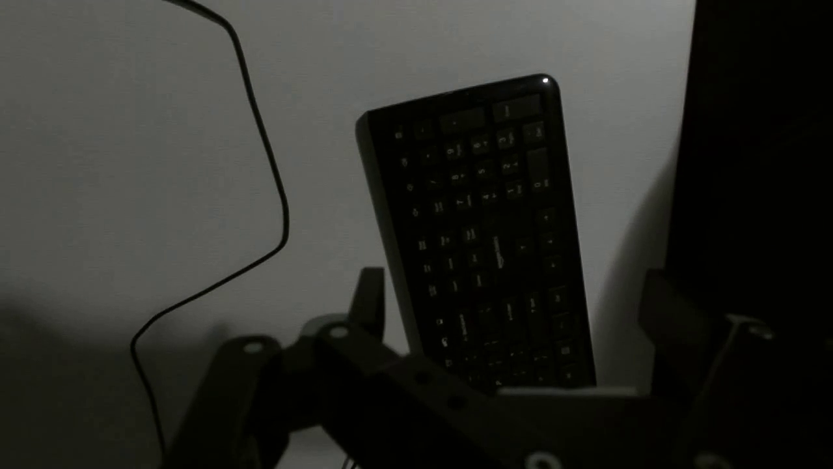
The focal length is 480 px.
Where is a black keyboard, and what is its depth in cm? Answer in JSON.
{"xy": [464, 148], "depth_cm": 34.6}
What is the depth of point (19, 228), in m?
0.395
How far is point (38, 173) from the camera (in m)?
0.380
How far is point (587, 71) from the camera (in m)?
0.346
